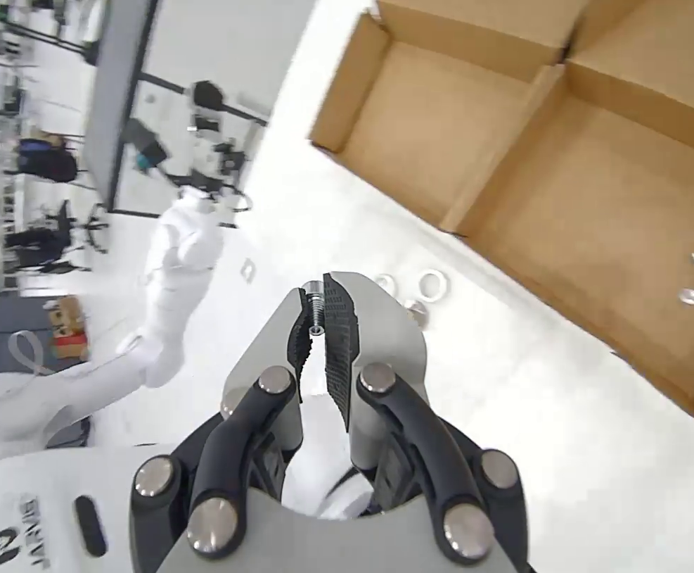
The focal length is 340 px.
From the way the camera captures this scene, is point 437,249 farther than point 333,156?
No

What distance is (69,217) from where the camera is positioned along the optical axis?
3415mm

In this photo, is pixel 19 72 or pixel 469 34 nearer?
pixel 469 34

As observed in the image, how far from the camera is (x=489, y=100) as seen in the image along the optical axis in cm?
46.1

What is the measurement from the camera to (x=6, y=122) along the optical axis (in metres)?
3.161

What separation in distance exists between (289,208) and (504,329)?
0.519 m

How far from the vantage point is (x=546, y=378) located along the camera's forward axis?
414mm

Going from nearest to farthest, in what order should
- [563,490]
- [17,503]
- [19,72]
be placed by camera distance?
1. [17,503]
2. [563,490]
3. [19,72]

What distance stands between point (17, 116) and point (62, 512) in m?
4.570

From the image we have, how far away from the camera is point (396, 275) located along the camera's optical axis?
565 mm

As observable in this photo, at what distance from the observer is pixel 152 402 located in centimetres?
312.7

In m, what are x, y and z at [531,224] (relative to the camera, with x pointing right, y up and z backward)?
(0.230, 0.078, -0.425)

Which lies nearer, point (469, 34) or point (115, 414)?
point (469, 34)

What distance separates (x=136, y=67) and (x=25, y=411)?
71.1 centimetres

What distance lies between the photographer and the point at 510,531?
6.0cm

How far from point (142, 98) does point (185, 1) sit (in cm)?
22.7

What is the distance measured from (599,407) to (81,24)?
3936mm

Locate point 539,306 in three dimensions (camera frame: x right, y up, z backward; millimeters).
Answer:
(238, -26, -418)

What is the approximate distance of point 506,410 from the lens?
447 mm

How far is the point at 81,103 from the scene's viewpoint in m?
3.376

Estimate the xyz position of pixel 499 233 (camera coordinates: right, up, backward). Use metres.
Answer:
(0.199, 0.070, -0.452)

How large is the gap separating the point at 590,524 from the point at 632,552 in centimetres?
4.9

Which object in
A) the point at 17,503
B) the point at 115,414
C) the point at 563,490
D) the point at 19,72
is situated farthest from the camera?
the point at 115,414
